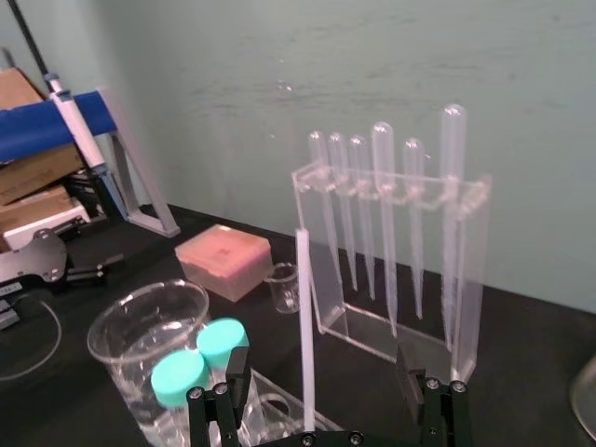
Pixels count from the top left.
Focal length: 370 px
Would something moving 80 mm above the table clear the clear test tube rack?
no
